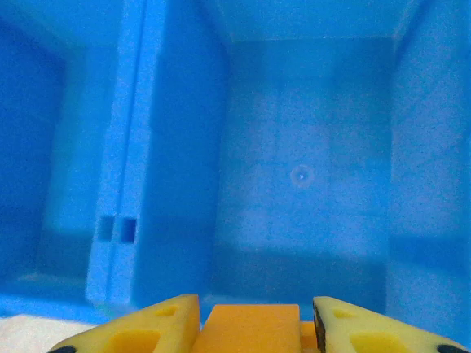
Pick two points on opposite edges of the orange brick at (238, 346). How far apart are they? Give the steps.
True span: about 2.5 cm
Edge pixels: (193, 346), (301, 346)
Span in the image = 301 - 193 = 108 px
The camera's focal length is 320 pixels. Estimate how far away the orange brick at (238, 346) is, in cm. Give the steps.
Distance = focal length * true span / span in the image = 320 * 2.5 / 108 = 7.4 cm
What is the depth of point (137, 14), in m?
0.152
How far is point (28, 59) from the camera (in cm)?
25.0
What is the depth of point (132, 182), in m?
0.141
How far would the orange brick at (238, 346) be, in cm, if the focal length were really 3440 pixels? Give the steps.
Distance = focal length * true span / span in the image = 3440 * 2.5 / 108 = 79.6 cm
